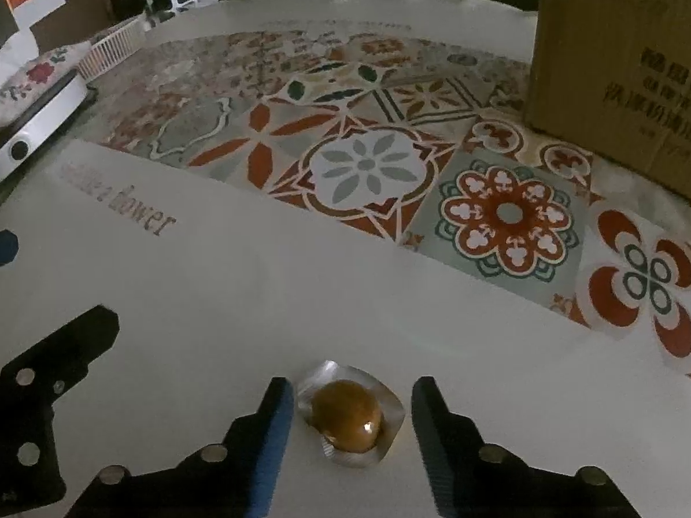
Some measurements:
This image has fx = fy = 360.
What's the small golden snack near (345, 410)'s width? ~2.8 centimetres
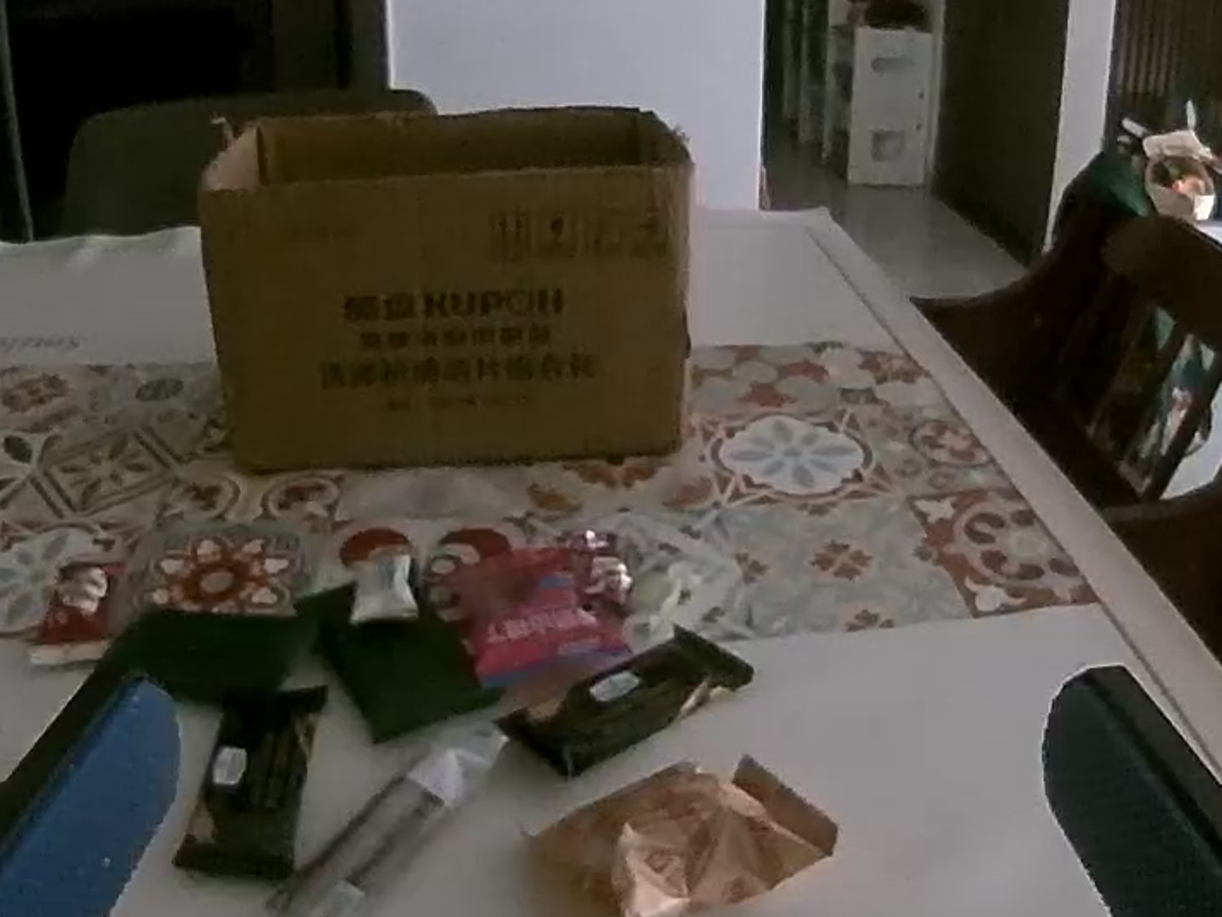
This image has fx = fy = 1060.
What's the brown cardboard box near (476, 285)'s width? ~22.7 centimetres
